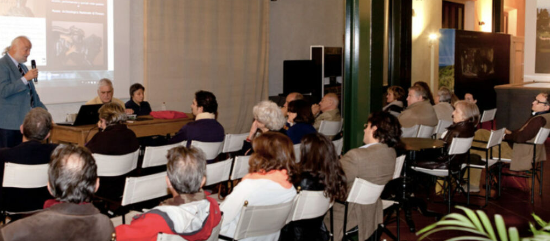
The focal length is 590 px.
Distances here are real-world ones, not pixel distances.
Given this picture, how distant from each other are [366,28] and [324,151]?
184 centimetres

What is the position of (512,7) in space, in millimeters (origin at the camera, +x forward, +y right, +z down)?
(21070, 8460, -4035)

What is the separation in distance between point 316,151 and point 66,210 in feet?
5.68

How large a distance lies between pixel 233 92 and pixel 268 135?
23.3 feet

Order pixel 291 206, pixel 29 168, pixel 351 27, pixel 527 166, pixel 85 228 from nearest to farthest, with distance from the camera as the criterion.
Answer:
pixel 85 228, pixel 291 206, pixel 29 168, pixel 351 27, pixel 527 166

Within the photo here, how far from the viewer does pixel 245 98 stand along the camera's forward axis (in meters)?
10.8

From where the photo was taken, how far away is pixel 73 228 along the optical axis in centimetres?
219

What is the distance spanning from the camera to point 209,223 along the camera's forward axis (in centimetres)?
264

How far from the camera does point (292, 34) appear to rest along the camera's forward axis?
1184cm

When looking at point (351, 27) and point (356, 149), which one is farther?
point (351, 27)

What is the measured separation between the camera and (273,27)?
11382 millimetres

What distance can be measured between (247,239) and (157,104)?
5.99 m

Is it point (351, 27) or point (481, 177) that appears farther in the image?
point (481, 177)

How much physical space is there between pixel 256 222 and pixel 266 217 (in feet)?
0.18

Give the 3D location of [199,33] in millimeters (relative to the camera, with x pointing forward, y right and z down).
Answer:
(9610, -1241, -1425)

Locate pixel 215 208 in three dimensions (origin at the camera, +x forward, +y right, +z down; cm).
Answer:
(272, -28, 41)

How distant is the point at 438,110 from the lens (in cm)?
767

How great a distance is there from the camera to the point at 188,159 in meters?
2.68

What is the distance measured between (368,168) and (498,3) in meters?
14.6

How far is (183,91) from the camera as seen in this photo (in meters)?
9.36

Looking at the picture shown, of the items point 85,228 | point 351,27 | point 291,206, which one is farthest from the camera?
point 351,27

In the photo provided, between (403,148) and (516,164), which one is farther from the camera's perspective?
(516,164)

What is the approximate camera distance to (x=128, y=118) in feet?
21.4
